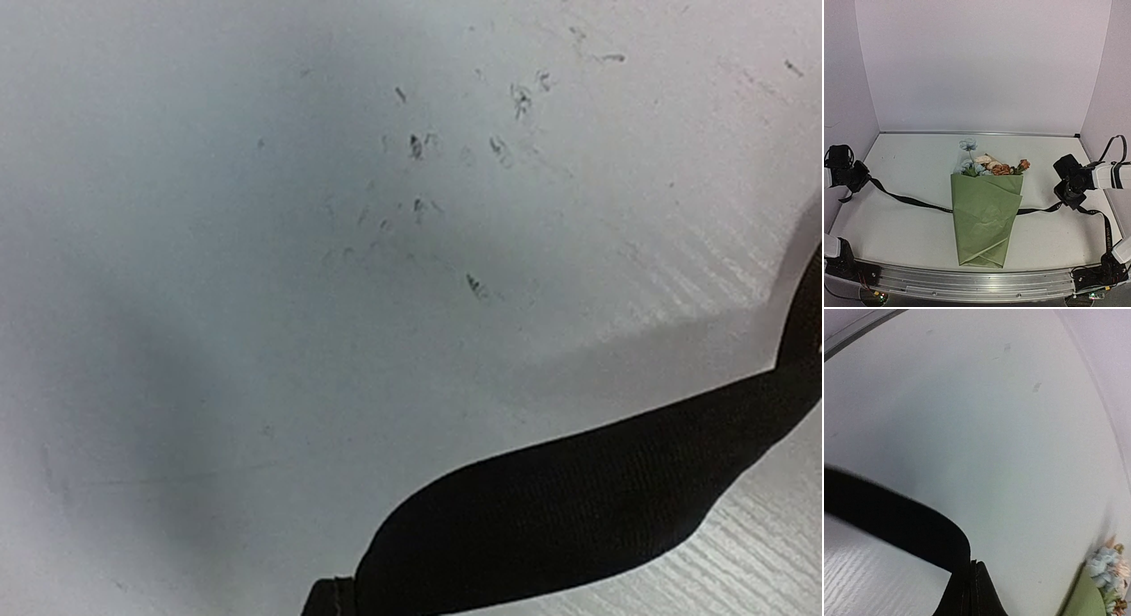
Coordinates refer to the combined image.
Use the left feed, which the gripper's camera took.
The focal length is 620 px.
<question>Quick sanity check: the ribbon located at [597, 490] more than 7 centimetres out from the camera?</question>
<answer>Yes.</answer>
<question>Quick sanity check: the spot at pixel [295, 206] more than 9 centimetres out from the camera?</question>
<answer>Yes.</answer>
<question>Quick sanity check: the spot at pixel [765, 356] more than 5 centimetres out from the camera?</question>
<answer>Yes.</answer>
